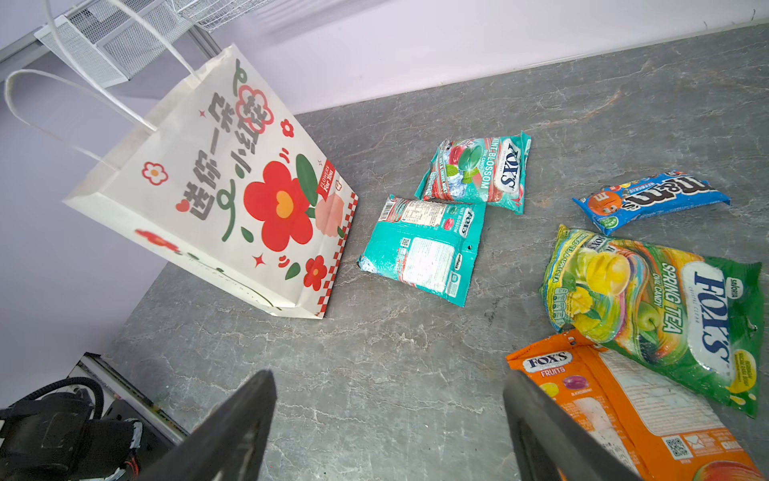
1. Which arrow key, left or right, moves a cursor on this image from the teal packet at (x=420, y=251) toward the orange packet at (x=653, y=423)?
right
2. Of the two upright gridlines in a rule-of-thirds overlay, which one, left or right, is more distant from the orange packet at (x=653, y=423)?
left
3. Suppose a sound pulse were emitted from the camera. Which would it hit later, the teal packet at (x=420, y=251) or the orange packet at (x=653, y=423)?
the teal packet
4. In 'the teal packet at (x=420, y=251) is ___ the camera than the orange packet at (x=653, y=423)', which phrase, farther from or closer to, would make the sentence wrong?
closer to
